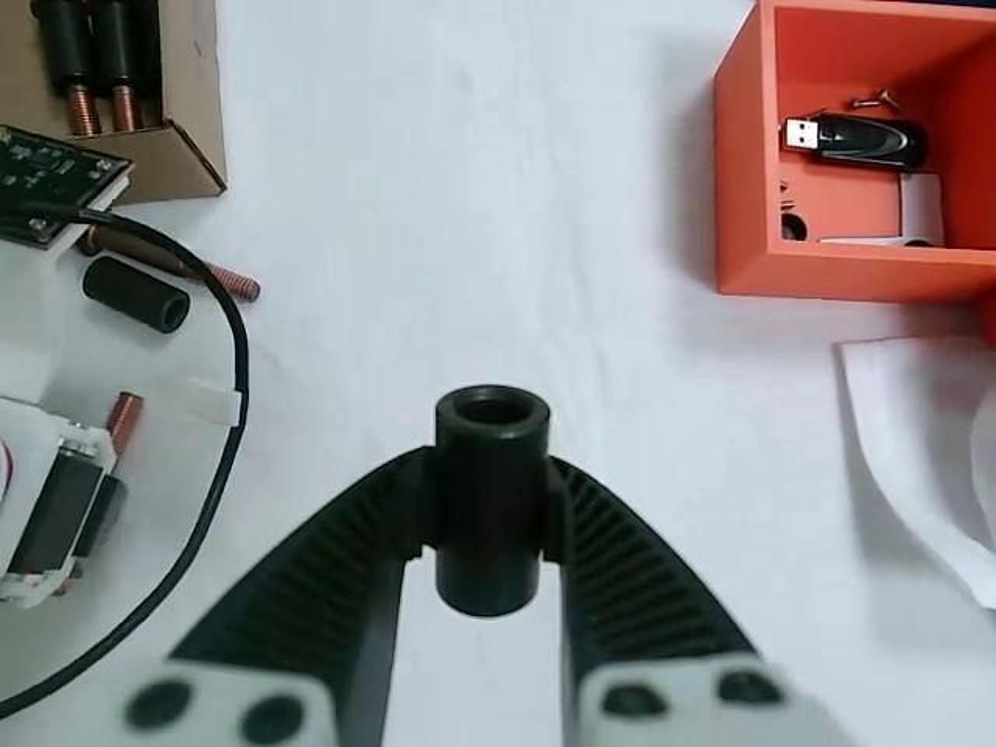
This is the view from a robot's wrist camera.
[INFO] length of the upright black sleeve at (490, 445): 5 centimetres
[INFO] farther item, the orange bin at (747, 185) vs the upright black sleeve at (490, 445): The orange bin
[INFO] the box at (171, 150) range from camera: 26 centimetres
